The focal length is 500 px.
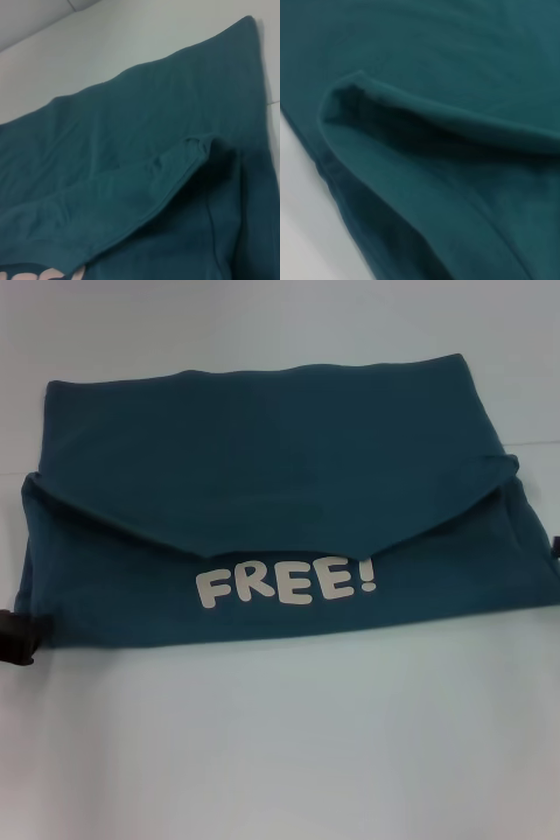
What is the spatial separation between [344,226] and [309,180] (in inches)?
1.48

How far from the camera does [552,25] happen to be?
16.70 inches

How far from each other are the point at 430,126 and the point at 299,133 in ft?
0.26

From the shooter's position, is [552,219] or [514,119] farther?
[514,119]

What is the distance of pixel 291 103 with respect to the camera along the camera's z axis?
32.5cm

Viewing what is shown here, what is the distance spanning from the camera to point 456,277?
0.775ft

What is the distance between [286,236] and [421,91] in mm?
138

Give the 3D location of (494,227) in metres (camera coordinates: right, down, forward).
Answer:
(0.039, 0.046, 0.259)

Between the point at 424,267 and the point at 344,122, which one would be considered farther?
the point at 344,122

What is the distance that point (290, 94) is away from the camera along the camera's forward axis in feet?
1.09

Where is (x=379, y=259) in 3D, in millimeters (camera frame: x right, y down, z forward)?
(-19, 57, 242)

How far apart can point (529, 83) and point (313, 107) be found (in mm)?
153

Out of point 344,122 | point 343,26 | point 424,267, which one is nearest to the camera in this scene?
point 424,267

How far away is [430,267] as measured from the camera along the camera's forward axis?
241 mm

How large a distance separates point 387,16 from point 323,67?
8.9cm

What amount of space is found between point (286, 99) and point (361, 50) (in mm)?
76

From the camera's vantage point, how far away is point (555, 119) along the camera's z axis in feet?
1.08

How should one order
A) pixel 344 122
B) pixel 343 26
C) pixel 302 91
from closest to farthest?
pixel 344 122 → pixel 302 91 → pixel 343 26

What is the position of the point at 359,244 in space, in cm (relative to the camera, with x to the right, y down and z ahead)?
(-2.9, 5.1, 24.8)

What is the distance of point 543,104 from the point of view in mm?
341

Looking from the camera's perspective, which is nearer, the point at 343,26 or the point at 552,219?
the point at 552,219

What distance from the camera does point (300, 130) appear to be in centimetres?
30.6

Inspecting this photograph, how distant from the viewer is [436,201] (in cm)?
26.9
